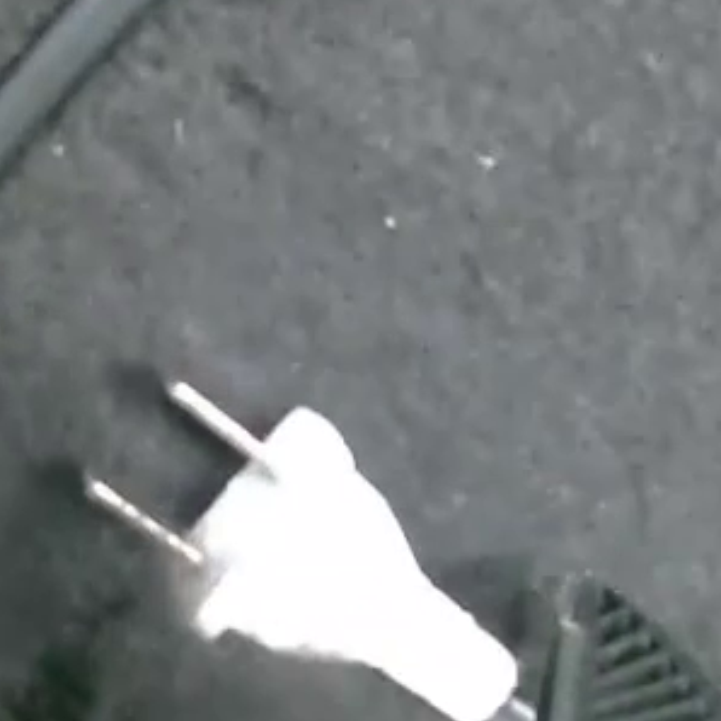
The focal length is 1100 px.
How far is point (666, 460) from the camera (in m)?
0.126
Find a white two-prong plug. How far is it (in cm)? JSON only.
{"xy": [315, 555], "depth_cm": 11.8}
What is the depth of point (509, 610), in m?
0.133
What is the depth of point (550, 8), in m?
0.100
